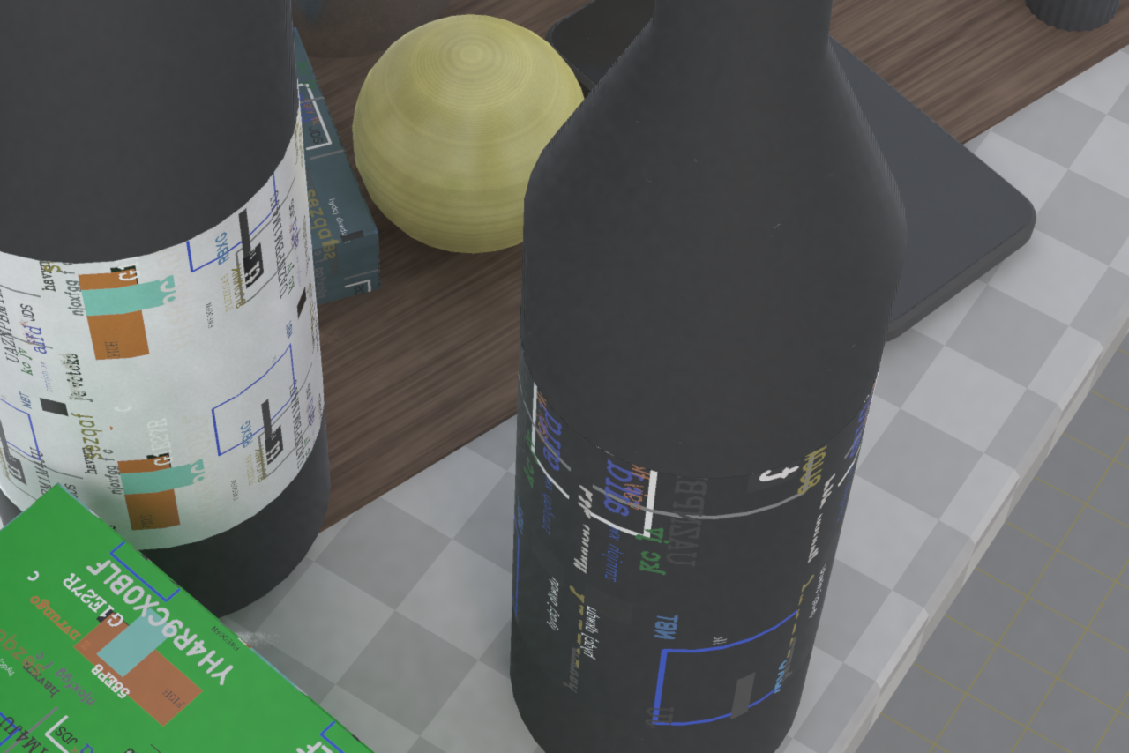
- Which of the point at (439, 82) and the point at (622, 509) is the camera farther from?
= point at (439, 82)
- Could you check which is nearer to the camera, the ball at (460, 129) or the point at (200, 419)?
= point at (200, 419)
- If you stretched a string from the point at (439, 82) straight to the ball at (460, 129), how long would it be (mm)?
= 14
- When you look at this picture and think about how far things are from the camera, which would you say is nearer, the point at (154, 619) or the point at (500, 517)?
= point at (154, 619)
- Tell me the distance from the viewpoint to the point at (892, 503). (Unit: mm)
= 673
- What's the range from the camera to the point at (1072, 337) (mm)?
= 707
